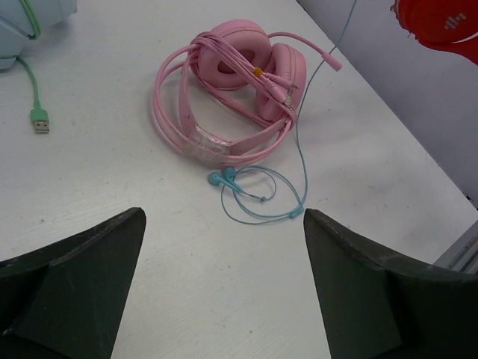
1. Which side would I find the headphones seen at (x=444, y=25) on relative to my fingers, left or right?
Right
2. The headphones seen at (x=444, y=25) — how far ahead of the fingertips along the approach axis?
0.211 metres
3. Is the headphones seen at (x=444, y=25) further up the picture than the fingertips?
Yes
